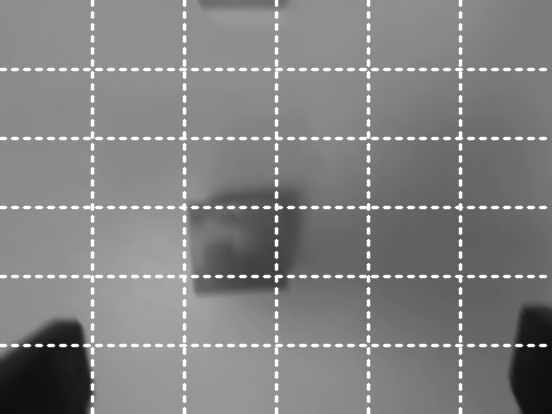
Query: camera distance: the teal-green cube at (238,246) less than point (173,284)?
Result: yes
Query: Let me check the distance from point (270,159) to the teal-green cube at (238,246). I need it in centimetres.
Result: approximately 6.0 centimeters
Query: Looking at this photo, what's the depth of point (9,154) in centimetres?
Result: approximately 26.7 centimeters
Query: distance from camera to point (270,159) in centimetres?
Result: approximately 26.5 centimeters
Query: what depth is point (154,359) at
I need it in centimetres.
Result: approximately 26.3 centimeters
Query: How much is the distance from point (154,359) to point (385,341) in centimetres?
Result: approximately 11.5 centimeters
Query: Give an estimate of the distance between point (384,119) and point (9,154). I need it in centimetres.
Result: approximately 18.9 centimeters
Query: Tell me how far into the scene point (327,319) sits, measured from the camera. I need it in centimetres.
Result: approximately 26.2 centimeters
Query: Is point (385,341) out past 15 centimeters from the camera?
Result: yes
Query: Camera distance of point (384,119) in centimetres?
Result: approximately 26.4 centimeters
